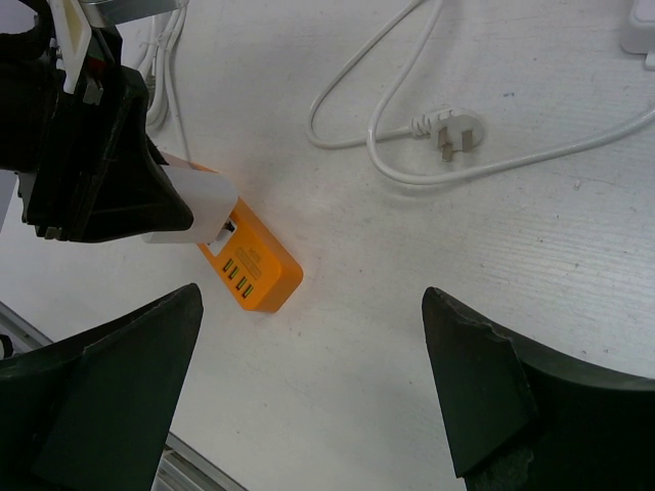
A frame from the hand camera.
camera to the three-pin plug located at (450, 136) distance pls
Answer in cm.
About 26.9 centimetres from the camera.
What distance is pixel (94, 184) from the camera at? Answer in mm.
Roughly 203 millimetres from the viewpoint.
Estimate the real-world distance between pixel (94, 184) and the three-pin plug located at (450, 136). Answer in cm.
They're about 21.7 centimetres apart.
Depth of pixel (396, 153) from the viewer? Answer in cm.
About 30.5 centimetres from the camera.
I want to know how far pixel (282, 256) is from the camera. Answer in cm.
Pixel (282, 256) sits about 32.5 centimetres away.
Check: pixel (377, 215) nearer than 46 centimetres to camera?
yes
